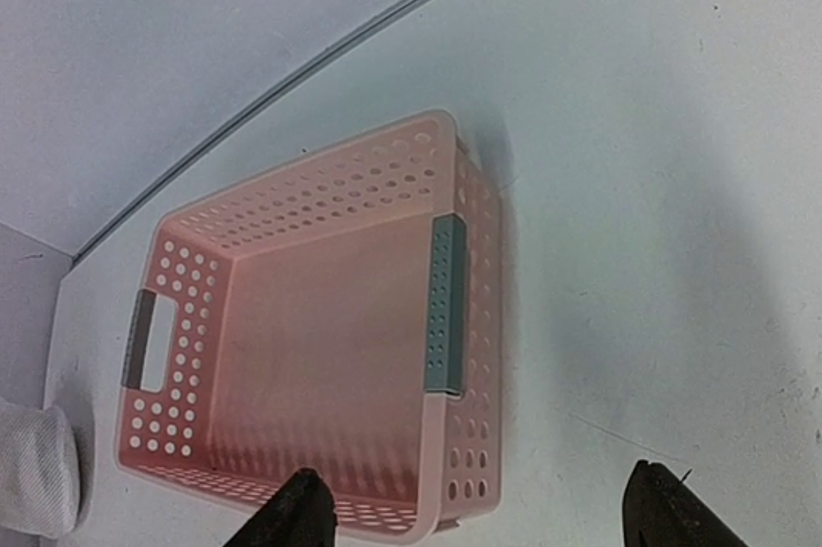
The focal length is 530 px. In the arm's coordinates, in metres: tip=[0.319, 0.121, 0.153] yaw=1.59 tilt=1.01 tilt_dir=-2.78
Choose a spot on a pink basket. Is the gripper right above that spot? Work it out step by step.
Pink basket: pixel (332, 281)
Spot straight below the gripper: (648, 475)
Error right in the image ~ -0.207 m
Error up in the image ~ 0.139 m
Image right, in the arm's axes = (cos(yaw), sin(yaw)) = (cos(1.59), sin(1.59)) = (-0.019, 1.000)
Image up, in the arm's axes = (-sin(yaw), cos(yaw)) = (-1.000, -0.019)
Move = error right * image right + error up * image up = -0.207 * (-0.019, 1.000) + 0.139 * (-1.000, -0.019) = (-0.135, -0.210) m
Goal = tip + move = (0.319, 0.121) + (-0.135, -0.210) = (0.184, -0.089) m
Distance to move = sqrt((-0.135)**2 + (-0.210)**2) = 0.250 m
Lined up (within 0.02 m)? 0.250 >= 0.02, so no
